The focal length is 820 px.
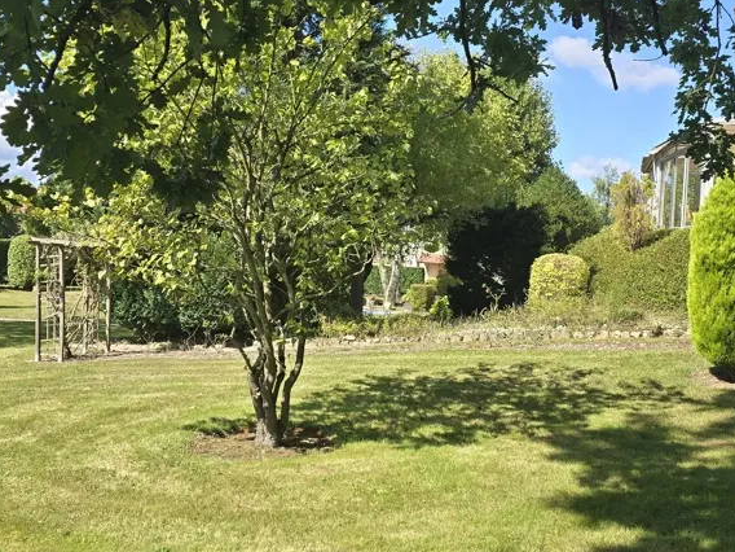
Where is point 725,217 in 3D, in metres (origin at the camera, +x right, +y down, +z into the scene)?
(4.26, -0.72, 10.04)

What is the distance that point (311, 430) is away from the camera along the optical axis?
29.1ft

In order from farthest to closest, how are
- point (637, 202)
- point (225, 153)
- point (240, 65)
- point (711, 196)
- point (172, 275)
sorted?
point (637, 202)
point (711, 196)
point (172, 275)
point (240, 65)
point (225, 153)

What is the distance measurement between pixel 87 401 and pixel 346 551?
239 inches

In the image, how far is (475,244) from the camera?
2000cm

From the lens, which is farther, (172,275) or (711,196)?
(711,196)

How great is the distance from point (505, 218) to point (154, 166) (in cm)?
1702

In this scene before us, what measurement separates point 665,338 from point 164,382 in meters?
7.93

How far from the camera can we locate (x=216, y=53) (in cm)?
319

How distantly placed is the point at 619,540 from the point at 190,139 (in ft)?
12.1

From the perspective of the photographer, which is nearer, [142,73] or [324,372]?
[142,73]

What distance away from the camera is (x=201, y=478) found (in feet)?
23.2

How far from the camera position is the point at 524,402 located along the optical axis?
1009 cm

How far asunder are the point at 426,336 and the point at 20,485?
9.47 meters

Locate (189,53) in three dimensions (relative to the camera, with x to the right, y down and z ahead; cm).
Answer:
(-76, -94, 340)

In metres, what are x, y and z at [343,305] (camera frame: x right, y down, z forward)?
(-0.48, 0.55, 16.20)

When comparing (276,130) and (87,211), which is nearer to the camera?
(276,130)

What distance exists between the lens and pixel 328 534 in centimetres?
567

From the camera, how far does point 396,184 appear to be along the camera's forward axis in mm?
8376

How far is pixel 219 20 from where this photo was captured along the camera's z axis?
10.2 ft

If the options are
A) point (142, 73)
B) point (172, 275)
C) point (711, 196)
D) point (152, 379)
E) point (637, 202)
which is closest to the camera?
point (142, 73)

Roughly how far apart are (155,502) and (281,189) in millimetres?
2979

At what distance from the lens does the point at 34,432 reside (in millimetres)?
8750
